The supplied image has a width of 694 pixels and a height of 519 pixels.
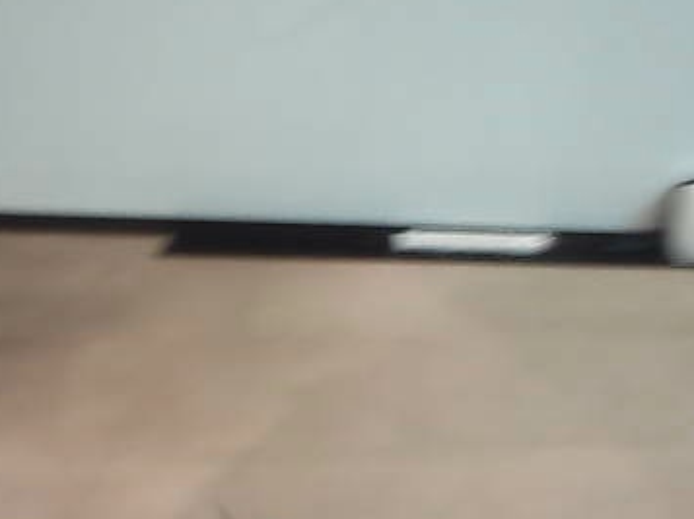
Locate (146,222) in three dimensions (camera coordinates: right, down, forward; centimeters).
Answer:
(-14.0, -2.6, 62.2)

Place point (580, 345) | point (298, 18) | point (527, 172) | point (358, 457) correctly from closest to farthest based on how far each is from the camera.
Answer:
point (298, 18) < point (527, 172) < point (358, 457) < point (580, 345)

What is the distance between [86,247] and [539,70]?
5.068 ft

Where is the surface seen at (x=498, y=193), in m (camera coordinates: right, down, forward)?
(0.108, -0.047, 0.621)

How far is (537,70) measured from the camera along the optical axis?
576 mm

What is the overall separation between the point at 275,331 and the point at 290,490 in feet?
1.36

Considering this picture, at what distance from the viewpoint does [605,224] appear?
2.089ft

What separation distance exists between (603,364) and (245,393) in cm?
66.1

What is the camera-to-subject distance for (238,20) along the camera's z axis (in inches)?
21.75

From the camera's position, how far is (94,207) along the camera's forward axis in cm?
61.5

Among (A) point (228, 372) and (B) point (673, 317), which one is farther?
(B) point (673, 317)

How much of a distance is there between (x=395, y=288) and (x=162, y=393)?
55.1 cm

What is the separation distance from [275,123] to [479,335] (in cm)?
118.6

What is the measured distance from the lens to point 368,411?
1510 mm

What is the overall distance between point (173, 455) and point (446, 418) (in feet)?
1.47

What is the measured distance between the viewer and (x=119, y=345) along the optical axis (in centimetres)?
164.8

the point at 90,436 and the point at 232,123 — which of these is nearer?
the point at 232,123

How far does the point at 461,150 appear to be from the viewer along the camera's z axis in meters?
0.60

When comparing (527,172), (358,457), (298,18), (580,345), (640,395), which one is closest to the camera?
(298,18)

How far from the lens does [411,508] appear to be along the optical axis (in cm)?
132.2

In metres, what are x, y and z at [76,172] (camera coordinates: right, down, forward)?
(-0.182, -0.059, 0.602)

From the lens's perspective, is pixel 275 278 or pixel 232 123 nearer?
pixel 232 123

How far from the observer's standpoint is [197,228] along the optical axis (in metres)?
0.62
